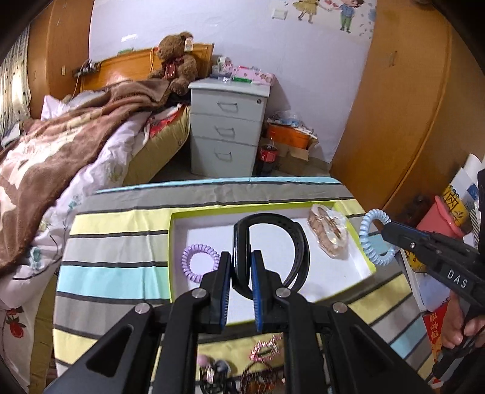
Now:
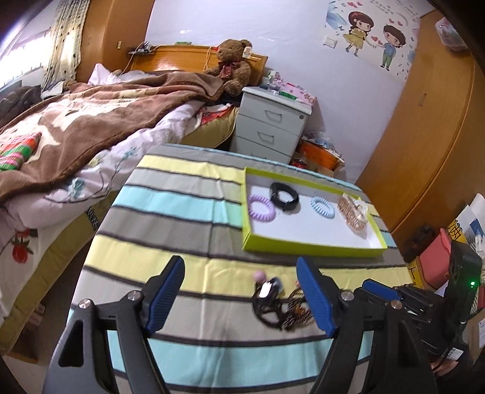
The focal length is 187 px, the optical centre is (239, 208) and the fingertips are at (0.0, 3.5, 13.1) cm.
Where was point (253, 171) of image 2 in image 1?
[183, 213]
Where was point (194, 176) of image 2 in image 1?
[122, 235]
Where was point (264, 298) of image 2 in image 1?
[210, 383]
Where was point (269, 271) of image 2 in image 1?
[214, 350]
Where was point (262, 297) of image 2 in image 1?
[209, 381]
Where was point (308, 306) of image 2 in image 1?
[269, 379]
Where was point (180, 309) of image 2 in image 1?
out of view
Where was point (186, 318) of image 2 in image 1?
out of view
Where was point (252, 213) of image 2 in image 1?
[191, 274]
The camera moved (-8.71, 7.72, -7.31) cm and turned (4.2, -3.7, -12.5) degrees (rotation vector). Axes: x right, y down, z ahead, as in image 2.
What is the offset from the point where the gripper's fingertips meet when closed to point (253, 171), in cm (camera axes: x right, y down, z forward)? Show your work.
In image 1: (183, 213)
Lens distortion: small
Without the rotation = (183, 213) rotated by (-4.2, 3.7, 12.5) degrees = (194, 216)
Parallax in x = 194 - 253 = -59 px
Pixels from centre = 194 - 239 = -45 px
Depth = (focal length * move right - pixels from centre * move ahead) / parallax = (187 * (-8.71) - (-45) * (-7.31)) / (-59) = (-1628.77 - 328.95) / (-59) = -1957.72 / (-59) = 33.2 cm
Right of the camera = (x - centre x) * depth / focal length = (253 - 239) * 33.2 / 187 = 2.5 cm
Down from the camera = (y - centre y) * depth / focal length = (171 - 208) * 33.2 / 187 = -6.6 cm
Offset = (right, down, depth) - fingertips = (2.5, -6.6, 33.2) - (0.0, 3.5, 13.1) = (2.5, -10.1, 20.1) cm
Would the fingertips close on that exact spot? no
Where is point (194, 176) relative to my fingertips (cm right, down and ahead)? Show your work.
In image 1: (122, 235)
Lens distortion: too large to triangulate
Depth by eye: about 32.0 cm
Right of the camera: about -8.1 cm
Down from the camera: about -5.7 cm
Offset = (right, down, depth) - fingertips = (-8.1, -5.7, 32.0) - (0.0, 3.5, 13.1) = (-8.1, -9.2, 18.9) cm
Would the fingertips close on that exact spot? no
